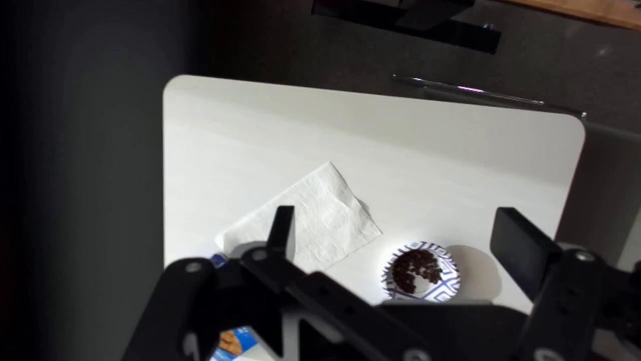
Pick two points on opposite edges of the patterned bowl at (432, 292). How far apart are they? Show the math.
Real span ≈ 14.3 cm
Opposite edges: (384, 268), (458, 274)
Apparent span = √((458 - 384)² + (274 - 268)²) = 74 px
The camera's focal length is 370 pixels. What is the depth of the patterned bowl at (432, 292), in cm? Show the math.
Distance = focal length · real span / apparent span = 370 · 14.3 / 74 = 71.5 cm
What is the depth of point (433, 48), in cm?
127.2
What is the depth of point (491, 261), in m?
0.729
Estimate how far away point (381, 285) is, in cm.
75.1
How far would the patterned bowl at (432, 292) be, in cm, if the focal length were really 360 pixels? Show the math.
Distance = focal length · real span / apparent span = 360 · 14.3 / 74 = 69.6 cm
